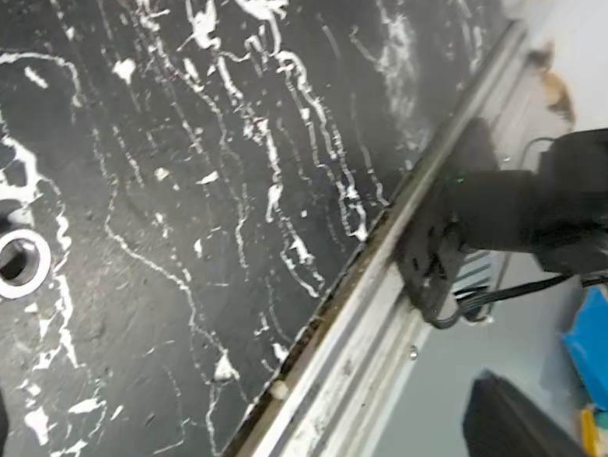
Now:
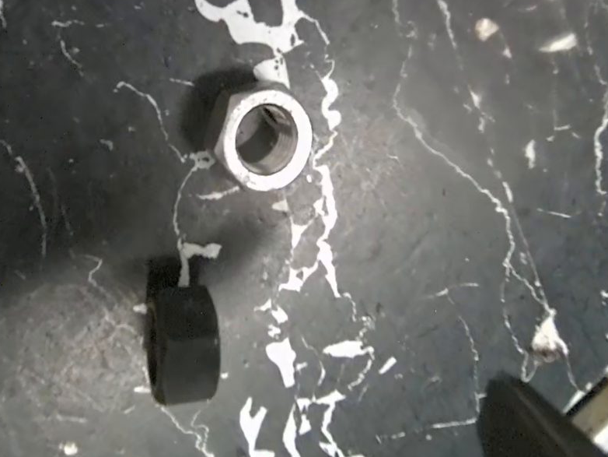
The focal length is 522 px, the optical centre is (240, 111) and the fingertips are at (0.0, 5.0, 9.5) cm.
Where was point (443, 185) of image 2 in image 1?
[144, 277]
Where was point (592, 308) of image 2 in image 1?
[250, 344]
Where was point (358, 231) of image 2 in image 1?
[88, 317]
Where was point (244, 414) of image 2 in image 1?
out of view
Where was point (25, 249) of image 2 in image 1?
out of view
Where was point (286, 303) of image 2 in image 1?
[39, 379]
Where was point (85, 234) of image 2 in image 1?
out of view
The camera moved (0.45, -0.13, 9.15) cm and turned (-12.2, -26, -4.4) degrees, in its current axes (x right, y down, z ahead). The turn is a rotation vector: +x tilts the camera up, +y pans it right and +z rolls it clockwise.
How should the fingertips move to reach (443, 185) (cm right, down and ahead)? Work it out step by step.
Match in image 1: (144, 277)
Lens distortion: small
Corrected for the turn = (144, 277) rotated by (12.2, 26, 4.4) degrees = (377, 162)
Parallax in x = 377 - 443 = -66 px
Pixels from centre = 377 - 240 = 137 px
Depth = (focal length * move right - pixels from centre * move ahead) / parallax = (522 * 0.45 - 137 * 9.15) / (-66) = (234.9 - 1253.55) / (-66) = -1018.65 / (-66) = 15.4 cm
Right of the camera = (x - centre x) * depth / focal length = (443 - 240) * 15.4 / 522 = 6.0 cm
Down from the camera = (y - centre y) * depth / focal length = (185 - 111) * 15.4 / 522 = 2.2 cm
From the fingertips = (right, down, depth) - fingertips = (6.0, 2.2, 15.4) - (0.0, 5.0, 9.5) = (6.0, -2.8, 5.9) cm
Between the fingers? no
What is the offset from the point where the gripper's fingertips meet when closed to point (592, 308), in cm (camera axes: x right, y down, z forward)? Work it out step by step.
Match in image 1: (250, 344)
Lens distortion: small
Corrected for the turn = (250, 344) rotated by (12.2, 26, 4.4) degrees = (482, 246)
Parallax in x = 482 - 592 = -110 px
Pixels from centre = 482 - 240 = 242 px
Depth = (focal length * move right - pixels from centre * move ahead) / parallax = (522 * 0.45 - 242 * 9.15) / (-110) = (234.9 - 2214.3) / (-110) = -1979.4 / (-110) = 18.0 cm
Right of the camera ~ 12.2 cm
Down from the camera ~ 6.4 cm
From the fingertips = (right, down, depth) - fingertips = (12.2, 6.4, 18.0) - (0.0, 5.0, 9.5) = (12.2, 1.4, 8.5) cm
Between the fingers? no
